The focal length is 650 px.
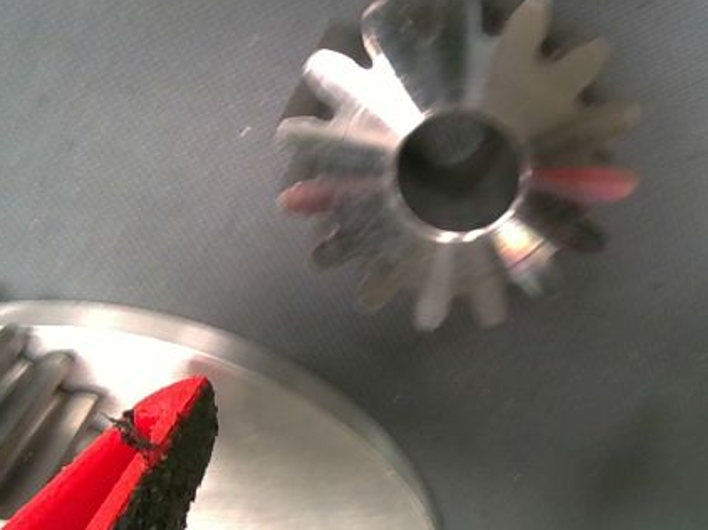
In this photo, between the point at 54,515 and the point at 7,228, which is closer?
the point at 54,515

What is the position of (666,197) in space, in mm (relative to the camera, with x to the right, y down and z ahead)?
(51, -11, 100)

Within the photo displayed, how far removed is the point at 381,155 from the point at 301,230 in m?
0.027

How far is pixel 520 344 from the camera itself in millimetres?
115

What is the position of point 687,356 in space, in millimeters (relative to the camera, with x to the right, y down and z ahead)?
(62, 17, 115)

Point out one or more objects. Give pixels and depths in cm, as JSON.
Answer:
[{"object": "smaller gear", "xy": [458, 166], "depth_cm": 8.7}]

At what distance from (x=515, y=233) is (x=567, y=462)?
2.65 inches

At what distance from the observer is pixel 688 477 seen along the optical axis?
0.131 metres

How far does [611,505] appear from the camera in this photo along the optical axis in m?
0.135

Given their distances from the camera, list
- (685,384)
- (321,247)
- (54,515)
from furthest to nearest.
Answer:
(685,384) → (321,247) → (54,515)

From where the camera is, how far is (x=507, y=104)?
76mm

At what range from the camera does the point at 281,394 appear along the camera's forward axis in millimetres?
114

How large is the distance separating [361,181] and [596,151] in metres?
0.031

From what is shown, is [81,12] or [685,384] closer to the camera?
[81,12]

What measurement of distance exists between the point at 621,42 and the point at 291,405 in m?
0.080

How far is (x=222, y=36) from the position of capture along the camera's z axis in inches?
3.59

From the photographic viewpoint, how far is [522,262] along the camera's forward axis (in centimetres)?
8.6

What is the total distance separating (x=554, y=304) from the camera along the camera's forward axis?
11.0 cm
